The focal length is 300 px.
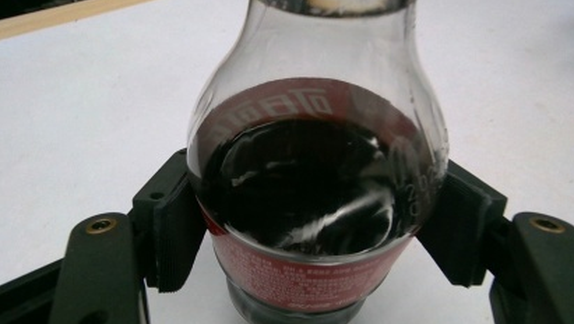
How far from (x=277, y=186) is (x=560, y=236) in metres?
0.06

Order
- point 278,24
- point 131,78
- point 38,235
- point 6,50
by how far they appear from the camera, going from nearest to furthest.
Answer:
point 278,24 → point 38,235 → point 131,78 → point 6,50

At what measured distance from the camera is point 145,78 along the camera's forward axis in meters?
0.25

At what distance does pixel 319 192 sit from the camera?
6.4 cm

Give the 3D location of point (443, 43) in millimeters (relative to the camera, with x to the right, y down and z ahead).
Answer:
(155, -117, 300)

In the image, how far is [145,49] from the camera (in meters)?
0.28

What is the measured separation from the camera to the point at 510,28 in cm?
32.3

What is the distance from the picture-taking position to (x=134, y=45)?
0.933 feet

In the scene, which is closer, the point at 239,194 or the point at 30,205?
the point at 239,194

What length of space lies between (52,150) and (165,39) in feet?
0.48

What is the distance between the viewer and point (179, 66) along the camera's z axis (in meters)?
0.27

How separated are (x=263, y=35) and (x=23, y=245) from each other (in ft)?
0.61

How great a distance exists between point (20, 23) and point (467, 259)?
0.47 meters

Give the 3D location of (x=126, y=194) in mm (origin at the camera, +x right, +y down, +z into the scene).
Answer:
(-98, 20, 183)

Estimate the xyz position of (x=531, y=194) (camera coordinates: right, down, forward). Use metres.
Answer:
(0.155, 0.021, 0.192)

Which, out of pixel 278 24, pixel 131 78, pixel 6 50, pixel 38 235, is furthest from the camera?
pixel 6 50

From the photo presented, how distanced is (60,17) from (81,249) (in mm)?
386

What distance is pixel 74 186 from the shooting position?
0.610ft

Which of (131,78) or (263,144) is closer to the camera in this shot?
(263,144)

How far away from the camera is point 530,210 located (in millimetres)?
185

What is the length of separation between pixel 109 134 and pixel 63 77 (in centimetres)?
9.0

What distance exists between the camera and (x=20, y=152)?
0.20m

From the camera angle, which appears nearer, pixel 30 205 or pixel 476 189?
pixel 476 189
